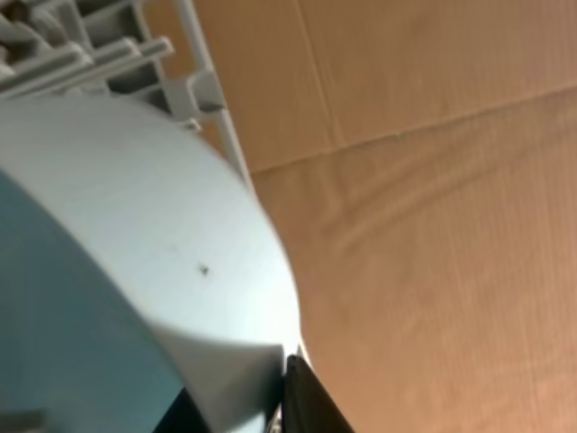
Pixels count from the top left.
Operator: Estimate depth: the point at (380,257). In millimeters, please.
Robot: Approx. 486 millimeters.
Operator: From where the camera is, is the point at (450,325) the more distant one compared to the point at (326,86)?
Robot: Yes.
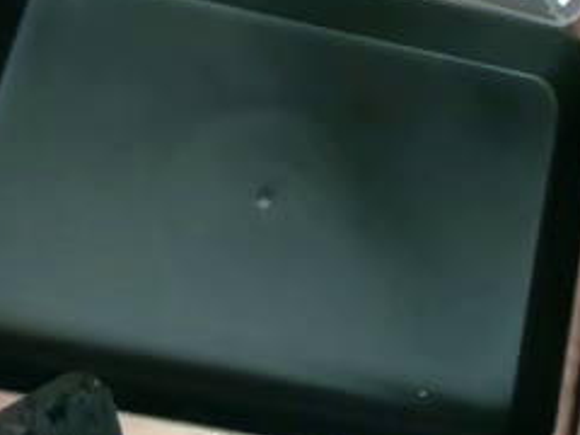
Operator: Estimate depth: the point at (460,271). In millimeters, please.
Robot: Approx. 345 millimeters.
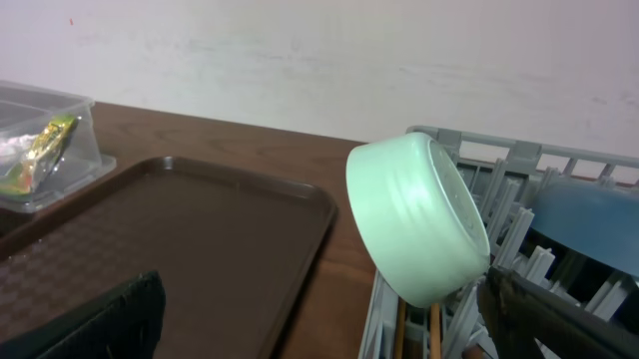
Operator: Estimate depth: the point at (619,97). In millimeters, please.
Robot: Approx. 477 millimeters.
